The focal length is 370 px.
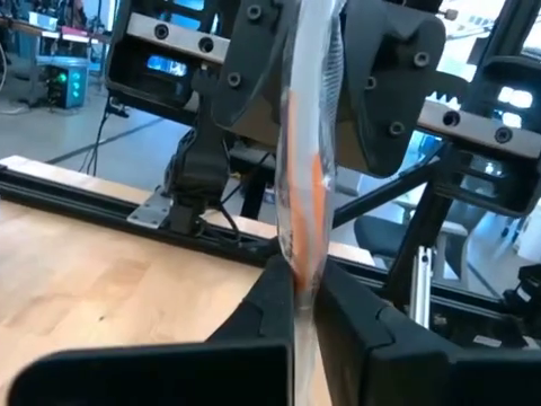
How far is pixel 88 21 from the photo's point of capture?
14.626ft

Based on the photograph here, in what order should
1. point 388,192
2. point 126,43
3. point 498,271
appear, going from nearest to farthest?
1. point 126,43
2. point 388,192
3. point 498,271

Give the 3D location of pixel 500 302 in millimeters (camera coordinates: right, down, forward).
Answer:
(400, 173, 627)

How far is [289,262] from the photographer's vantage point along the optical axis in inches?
3.84

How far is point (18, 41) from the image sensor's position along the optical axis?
12.790 feet

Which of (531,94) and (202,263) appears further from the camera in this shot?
(202,263)

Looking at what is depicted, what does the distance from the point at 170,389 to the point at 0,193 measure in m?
0.66

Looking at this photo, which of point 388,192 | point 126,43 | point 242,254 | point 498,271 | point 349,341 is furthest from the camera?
point 498,271

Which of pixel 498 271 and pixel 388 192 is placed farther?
pixel 498 271

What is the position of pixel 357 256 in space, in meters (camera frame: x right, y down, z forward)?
(0.166, 0.102, 0.695)

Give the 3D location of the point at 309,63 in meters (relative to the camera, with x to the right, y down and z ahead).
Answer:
(0.009, -0.033, 0.087)

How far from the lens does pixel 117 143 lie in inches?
146.20

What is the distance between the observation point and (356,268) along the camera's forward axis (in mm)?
623

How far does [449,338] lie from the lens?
1.939ft

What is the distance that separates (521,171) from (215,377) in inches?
6.56

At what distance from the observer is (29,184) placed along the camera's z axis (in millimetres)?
596

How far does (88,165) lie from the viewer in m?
2.96

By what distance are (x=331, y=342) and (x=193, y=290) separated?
1.384 feet

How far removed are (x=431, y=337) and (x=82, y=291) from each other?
439 mm

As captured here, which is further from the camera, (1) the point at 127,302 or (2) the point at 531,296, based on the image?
(2) the point at 531,296

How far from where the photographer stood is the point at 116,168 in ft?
10.15

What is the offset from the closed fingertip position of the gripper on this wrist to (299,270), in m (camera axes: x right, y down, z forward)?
(-0.003, -0.003, -0.015)

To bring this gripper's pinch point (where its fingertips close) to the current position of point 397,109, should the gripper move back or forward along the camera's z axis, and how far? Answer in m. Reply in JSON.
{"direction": "forward", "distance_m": 0.022}

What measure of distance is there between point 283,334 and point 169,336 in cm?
36.6

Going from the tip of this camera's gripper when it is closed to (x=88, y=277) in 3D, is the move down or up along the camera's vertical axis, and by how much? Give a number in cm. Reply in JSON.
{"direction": "down", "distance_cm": 7.1}

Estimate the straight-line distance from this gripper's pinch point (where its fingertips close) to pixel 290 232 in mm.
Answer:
19

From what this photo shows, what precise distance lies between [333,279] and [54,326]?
1.217ft
